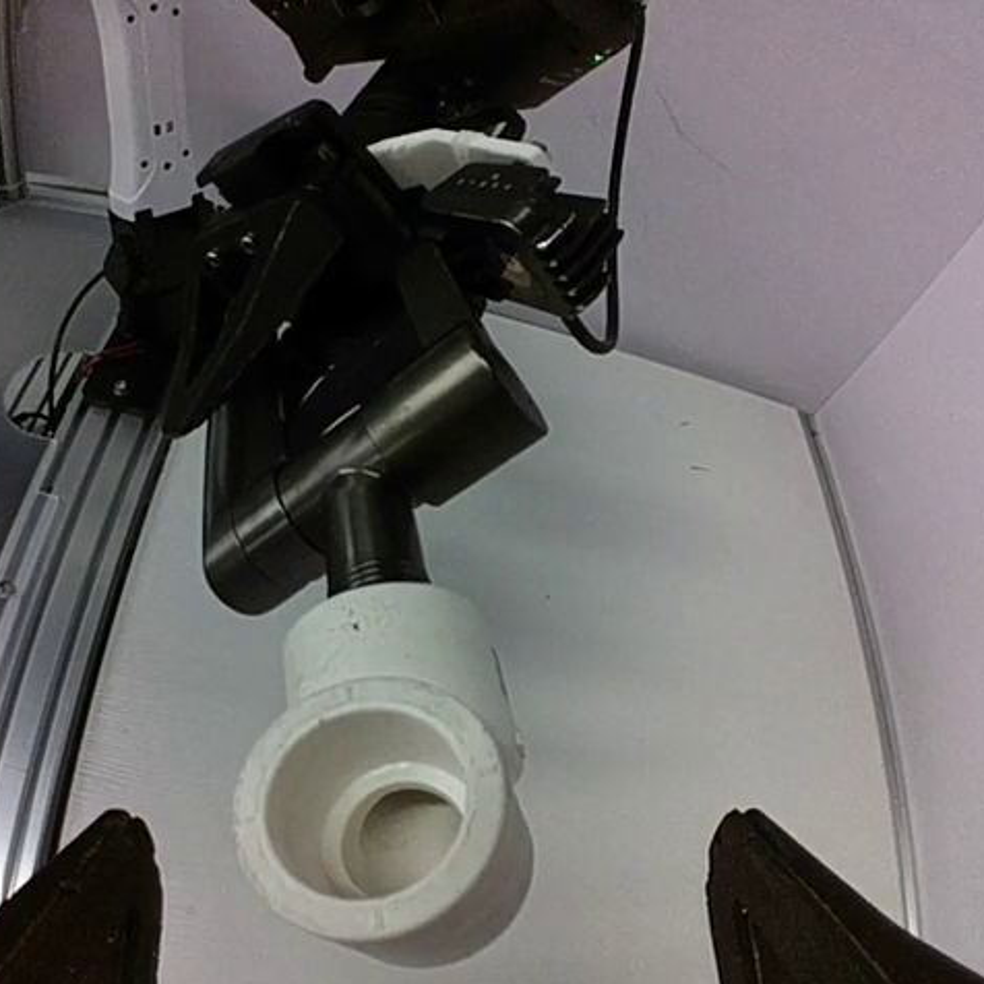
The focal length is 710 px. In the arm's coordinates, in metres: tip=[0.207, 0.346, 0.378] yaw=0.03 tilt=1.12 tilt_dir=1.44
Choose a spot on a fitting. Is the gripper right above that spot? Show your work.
Fitting: at (385, 776)
Going straight down, the gripper lands at: (467, 854)
Error right in the picture ≈ -0.014 m
Error up in the picture ≈ 0.010 m
Picture right, in the arm's axes = (cos(yaw), sin(yaw)) = (cos(0.03), sin(0.03)) = (1.000, 0.030)
Picture up, in the arm's axes = (-sin(yaw), cos(yaw)) = (-0.030, 1.000)
Move = error right · picture right + error up · picture up = -0.014 · (1.000, 0.030) + 0.010 · (-0.030, 1.000) = (-0.014, 0.010) m
New position = tip + move = (0.207, 0.346) + (-0.014, 0.010) = (0.193, 0.356) m
Length of the move = √((-0.014)² + 0.010²) = 0.017 m
Lined up (within 0.02 m)? 0.017 < 0.02, so yes
